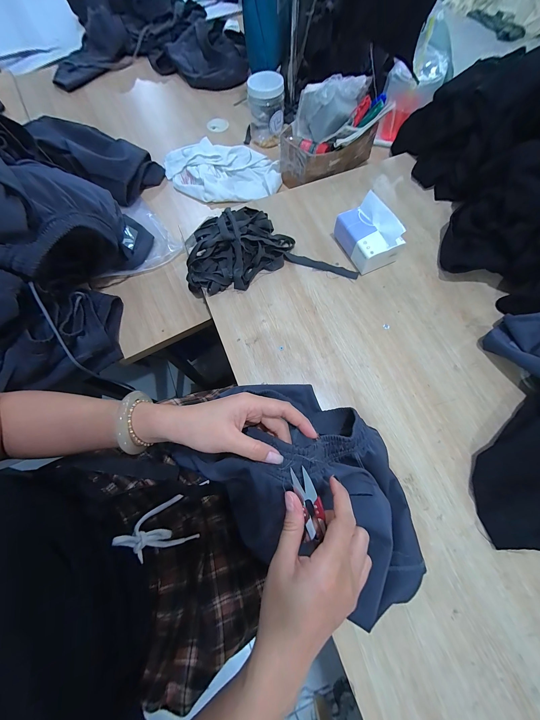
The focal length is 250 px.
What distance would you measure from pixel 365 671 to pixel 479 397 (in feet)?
1.387

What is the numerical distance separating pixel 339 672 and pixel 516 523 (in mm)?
1014

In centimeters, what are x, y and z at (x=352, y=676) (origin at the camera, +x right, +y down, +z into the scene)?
(10.4, 39.7, 31.5)

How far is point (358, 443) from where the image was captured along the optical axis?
13.13 inches

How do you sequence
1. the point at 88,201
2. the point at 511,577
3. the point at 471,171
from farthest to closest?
the point at 471,171
the point at 88,201
the point at 511,577

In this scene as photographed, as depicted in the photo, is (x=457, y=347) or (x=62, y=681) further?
(x=457, y=347)

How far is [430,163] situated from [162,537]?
0.896m

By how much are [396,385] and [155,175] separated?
0.780 m

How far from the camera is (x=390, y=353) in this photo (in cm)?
46.2

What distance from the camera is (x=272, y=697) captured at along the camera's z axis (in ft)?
0.616

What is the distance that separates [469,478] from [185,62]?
1.352 m

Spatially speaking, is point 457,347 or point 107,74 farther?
point 107,74

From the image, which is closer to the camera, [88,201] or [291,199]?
[88,201]

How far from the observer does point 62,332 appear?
427 millimetres

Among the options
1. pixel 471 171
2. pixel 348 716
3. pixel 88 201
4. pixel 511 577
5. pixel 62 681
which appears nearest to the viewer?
pixel 62 681

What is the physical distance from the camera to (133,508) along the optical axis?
33.6cm

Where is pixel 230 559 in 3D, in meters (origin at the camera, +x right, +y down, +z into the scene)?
(-0.059, 0.294, 0.370)

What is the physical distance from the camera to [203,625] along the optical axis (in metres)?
0.326

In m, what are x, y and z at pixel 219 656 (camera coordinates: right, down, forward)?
(-0.064, 0.376, 0.318)

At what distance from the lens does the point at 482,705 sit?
30.5 cm

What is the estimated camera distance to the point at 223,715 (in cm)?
19.8

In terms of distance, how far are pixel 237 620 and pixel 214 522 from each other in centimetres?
11.9

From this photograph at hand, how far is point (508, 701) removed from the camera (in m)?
0.305
